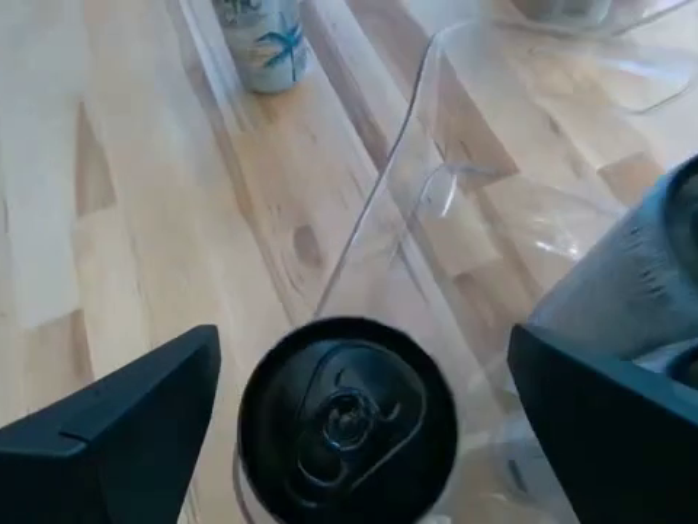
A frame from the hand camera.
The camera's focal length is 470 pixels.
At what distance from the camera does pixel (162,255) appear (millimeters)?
317 mm

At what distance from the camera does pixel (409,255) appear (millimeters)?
305 mm

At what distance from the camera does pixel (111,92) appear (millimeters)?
381 mm

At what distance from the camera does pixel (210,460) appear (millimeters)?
262 mm

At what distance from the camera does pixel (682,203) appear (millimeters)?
142 mm

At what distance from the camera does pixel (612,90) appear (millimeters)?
346 mm

